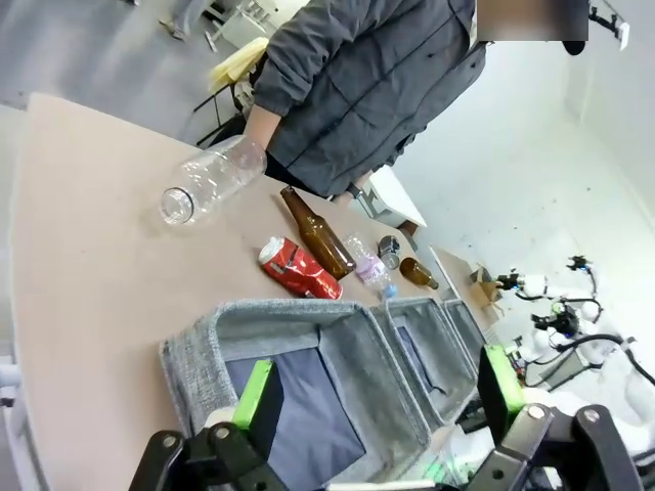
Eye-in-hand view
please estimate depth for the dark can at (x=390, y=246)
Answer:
937 mm
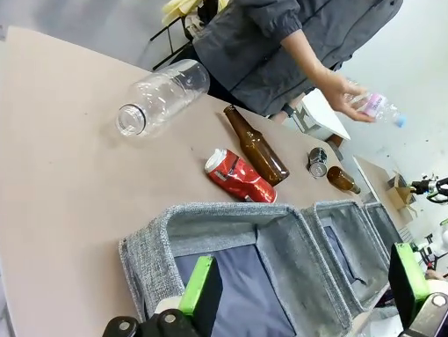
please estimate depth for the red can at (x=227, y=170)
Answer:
498 mm
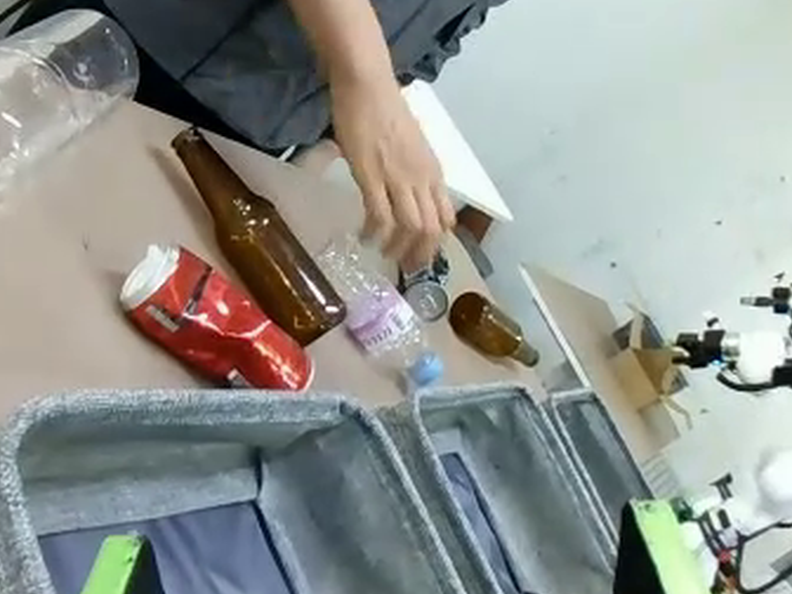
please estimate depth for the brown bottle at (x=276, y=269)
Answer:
621 mm
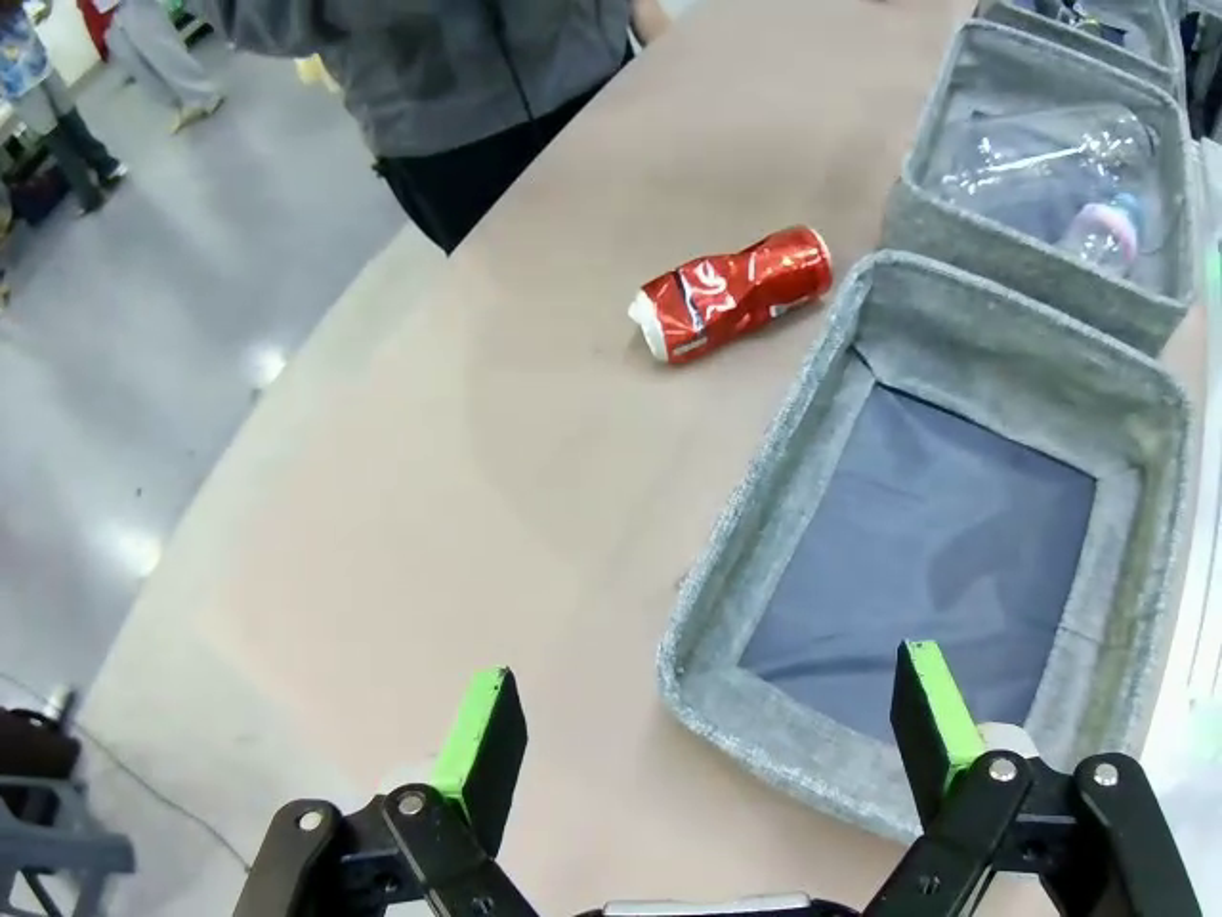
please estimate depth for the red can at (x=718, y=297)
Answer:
419 mm
